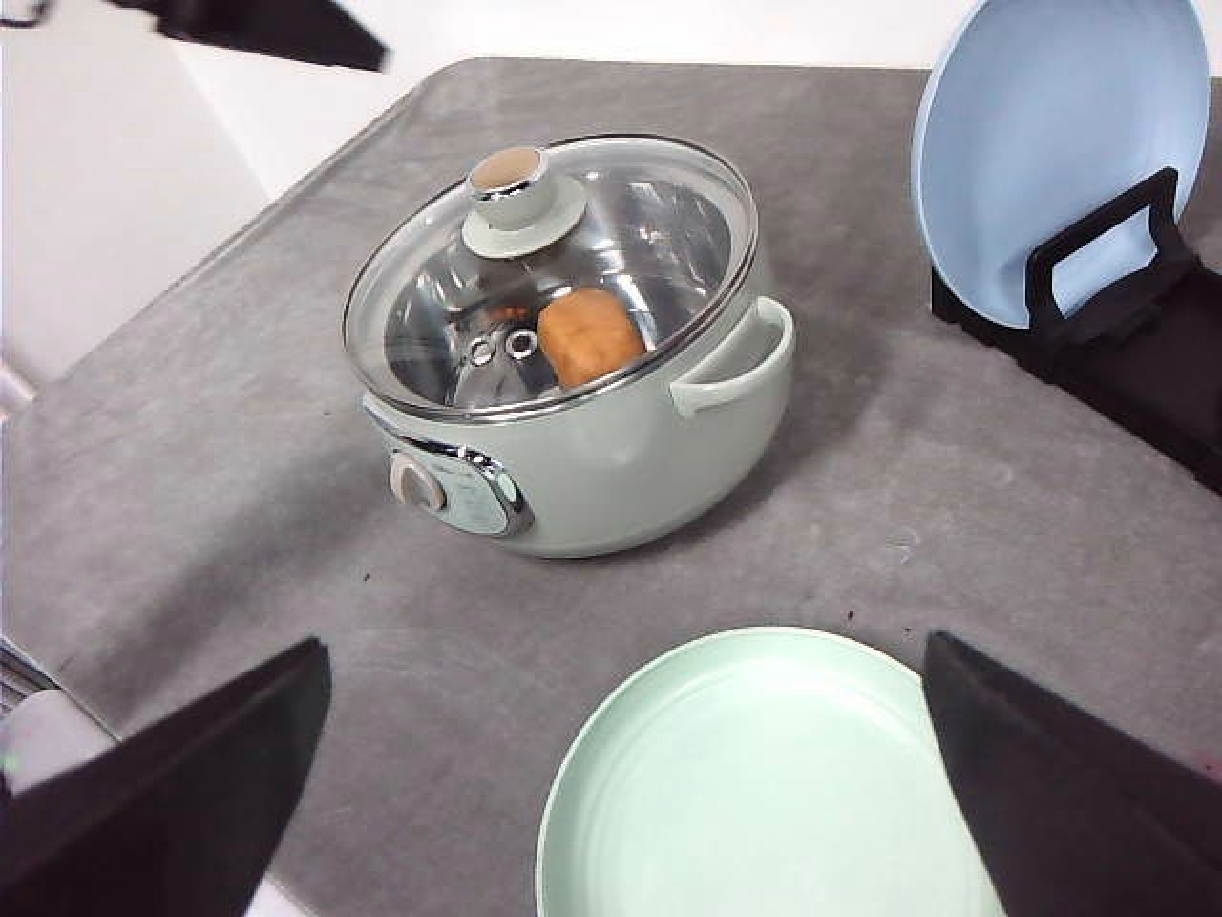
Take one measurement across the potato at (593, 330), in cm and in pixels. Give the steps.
Real span ≈ 5.2 cm
Opposite edges: (547, 354), (628, 314)
Span in pixels = √((628 - 547)² + (354 - 314)²) = 90 px
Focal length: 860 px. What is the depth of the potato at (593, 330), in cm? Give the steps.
Depth = focal length × real span / span in pixels = 860 × 5.2 / 90 = 49.7 cm
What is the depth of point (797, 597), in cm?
45.9
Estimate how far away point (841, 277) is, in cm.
61.6
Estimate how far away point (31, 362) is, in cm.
137.2
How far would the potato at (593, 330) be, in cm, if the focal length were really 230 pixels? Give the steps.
Depth = focal length × real span / span in pixels = 230 × 5.2 / 90 = 13.3 cm
